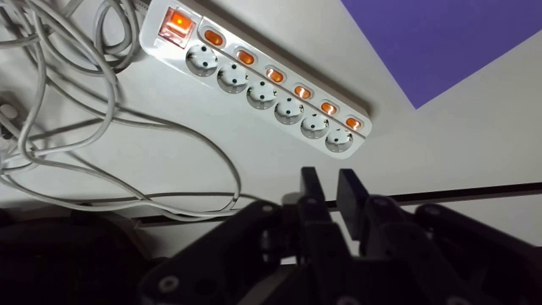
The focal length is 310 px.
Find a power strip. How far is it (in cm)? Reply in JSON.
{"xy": [191, 39], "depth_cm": 36.0}
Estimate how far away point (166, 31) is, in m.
0.35
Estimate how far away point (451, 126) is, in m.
0.47
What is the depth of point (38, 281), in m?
0.48
